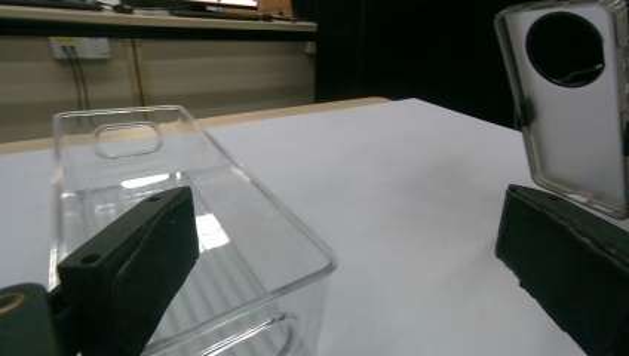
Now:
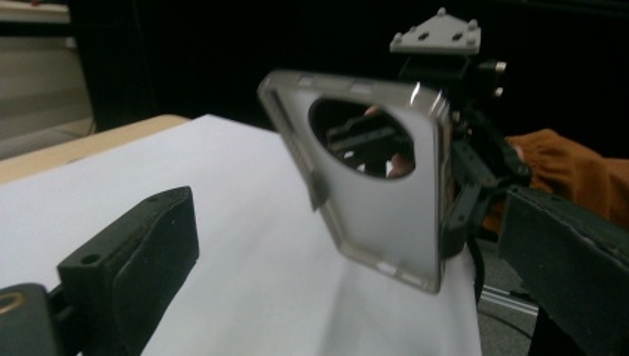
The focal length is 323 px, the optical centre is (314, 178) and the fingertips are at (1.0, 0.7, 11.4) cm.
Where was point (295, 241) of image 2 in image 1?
[486, 184]
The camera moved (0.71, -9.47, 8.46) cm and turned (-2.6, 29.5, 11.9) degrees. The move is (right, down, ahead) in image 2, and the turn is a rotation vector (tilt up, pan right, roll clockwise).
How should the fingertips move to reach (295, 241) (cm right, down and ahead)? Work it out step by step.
Match in image 1: (486, 184)
Lens distortion: small
Without the rotation = (486, 184) rotated by (2.6, -29.5, -11.9) degrees = (303, 154)
Shift in y = 154 − 241 = -87 px
Pixels from centre = 154 − 178 = -24 px
Depth = (focal length × move down − pixels from centre × move ahead) / shift = (323 × (-9.47) − (-24) × 8.46) / (-87) = (-3058.81 − (-203.04)) / (-87) = -2855.77 / (-87) = 32.8 cm
Right of the camera = (x − centre x) × depth / focal length = (295 − 314) × 32.8 / 323 = -1.9 cm
Down from the camera = (y − centre y) × depth / focal length = (241 − 178) × 32.8 / 323 = 6.4 cm
From the fingertips = (right, down, depth) − fingertips = (-1.9, 6.4, 32.8) − (1.0, 0.7, 11.4) = (-2.9, 5.7, 21.4) cm
Between the fingers? no
